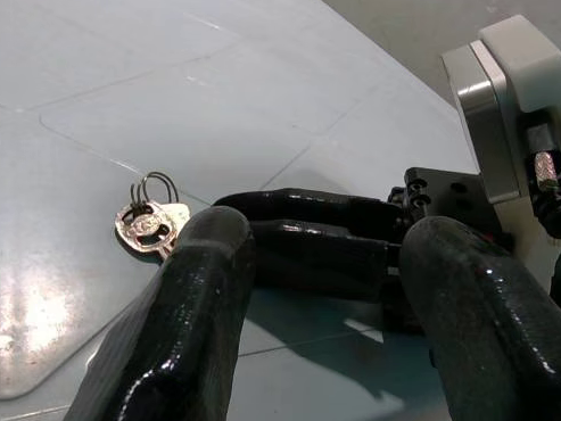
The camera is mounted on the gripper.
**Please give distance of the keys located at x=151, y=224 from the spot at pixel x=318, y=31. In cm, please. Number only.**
41.5

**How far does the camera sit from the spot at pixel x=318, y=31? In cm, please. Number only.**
53.1

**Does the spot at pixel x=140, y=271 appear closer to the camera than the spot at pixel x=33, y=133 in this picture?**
Yes.

